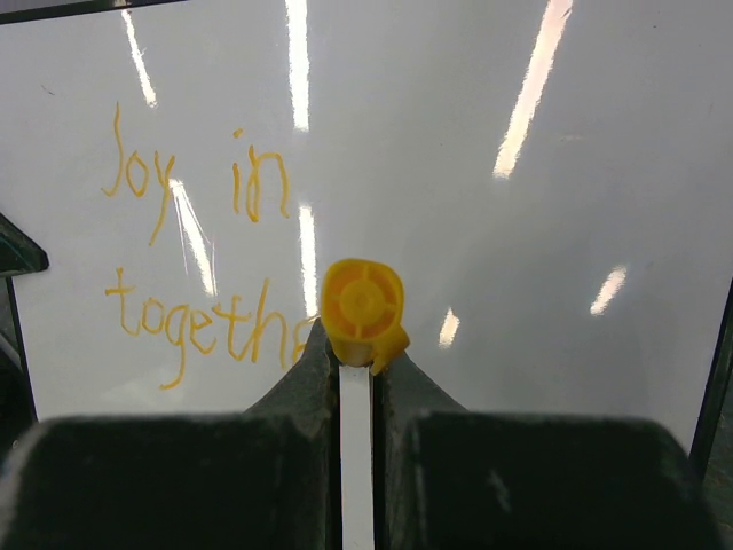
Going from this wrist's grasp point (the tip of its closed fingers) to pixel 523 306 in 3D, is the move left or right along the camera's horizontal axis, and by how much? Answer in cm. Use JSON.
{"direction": "right", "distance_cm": 6.5}

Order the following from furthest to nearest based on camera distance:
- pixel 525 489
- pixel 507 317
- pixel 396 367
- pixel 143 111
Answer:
pixel 143 111 → pixel 507 317 → pixel 396 367 → pixel 525 489

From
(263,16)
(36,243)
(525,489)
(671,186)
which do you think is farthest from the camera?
(36,243)

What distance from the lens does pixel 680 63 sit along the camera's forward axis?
14.1 cm

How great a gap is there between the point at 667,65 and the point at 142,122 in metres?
0.24

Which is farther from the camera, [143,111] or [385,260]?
[143,111]

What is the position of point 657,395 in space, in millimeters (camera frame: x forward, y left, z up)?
(165, -109, -45)

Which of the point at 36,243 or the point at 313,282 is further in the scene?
the point at 36,243

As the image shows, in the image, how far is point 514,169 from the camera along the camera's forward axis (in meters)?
0.17

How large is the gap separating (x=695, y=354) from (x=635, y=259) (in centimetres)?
4.1

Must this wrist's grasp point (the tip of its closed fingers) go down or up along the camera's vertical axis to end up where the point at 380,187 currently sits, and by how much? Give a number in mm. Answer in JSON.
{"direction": "up", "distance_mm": 56}

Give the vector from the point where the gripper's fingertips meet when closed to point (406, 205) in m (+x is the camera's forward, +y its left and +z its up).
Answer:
(0.040, -0.020, 0.048)

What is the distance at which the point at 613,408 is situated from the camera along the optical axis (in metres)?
0.17

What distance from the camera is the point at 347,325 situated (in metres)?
0.08

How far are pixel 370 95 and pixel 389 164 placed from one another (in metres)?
0.03

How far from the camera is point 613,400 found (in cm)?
17.1

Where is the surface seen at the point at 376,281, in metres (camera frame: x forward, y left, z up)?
(0.076, -0.002, -0.001)

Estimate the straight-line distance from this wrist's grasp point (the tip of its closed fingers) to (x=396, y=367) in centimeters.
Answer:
3.5

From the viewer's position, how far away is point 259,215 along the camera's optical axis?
8.76 inches

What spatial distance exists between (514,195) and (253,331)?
0.15 meters

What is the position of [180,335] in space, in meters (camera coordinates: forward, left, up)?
(0.263, 0.109, -0.035)

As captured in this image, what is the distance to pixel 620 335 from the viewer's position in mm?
165

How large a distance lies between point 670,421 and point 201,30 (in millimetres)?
264

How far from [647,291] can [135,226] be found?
25.7 centimetres

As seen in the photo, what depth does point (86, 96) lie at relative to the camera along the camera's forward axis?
9.87 inches

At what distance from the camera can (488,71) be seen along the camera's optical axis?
16.5 cm

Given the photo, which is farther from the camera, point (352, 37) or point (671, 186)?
point (352, 37)
